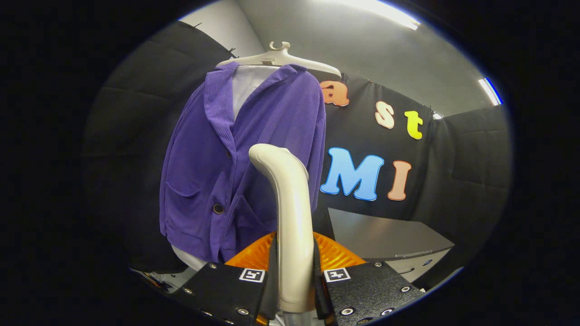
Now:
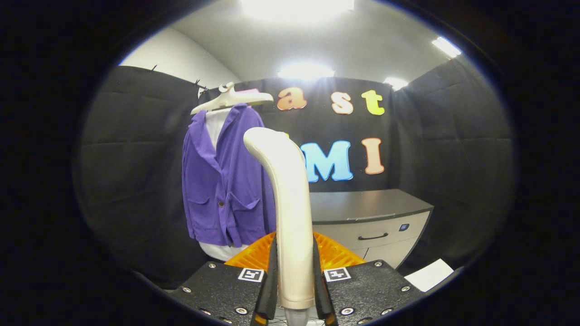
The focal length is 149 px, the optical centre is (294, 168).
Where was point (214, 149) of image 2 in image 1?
[233, 114]
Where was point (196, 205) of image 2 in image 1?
[175, 195]
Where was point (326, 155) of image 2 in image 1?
[355, 167]
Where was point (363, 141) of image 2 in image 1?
[395, 162]
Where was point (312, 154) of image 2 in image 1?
[340, 162]
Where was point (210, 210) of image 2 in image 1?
[197, 210]
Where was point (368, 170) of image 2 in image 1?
[390, 195]
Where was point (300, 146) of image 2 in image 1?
[328, 151]
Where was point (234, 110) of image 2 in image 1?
[288, 67]
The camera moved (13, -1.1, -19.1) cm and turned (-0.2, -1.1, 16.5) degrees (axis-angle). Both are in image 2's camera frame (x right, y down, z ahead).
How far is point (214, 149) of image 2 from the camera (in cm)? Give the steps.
Same point in image 1: (233, 114)
Lens distortion: too large to triangulate
Depth by eye ~ 46.5 cm
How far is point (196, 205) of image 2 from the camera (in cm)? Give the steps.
Same point in image 1: (175, 195)
Lens distortion: too large to triangulate
Depth by eye ~ 45.2 cm
